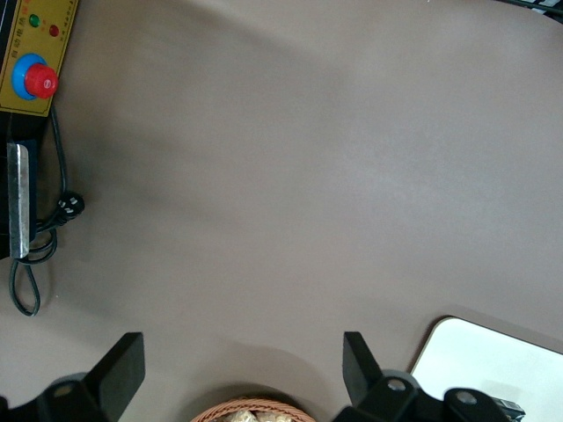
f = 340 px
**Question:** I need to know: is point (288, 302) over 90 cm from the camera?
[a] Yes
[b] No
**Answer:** [b] No

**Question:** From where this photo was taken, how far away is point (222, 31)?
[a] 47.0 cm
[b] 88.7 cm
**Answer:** [a] 47.0 cm

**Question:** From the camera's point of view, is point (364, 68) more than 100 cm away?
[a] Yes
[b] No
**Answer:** [b] No

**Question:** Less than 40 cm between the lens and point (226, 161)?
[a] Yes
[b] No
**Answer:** [b] No

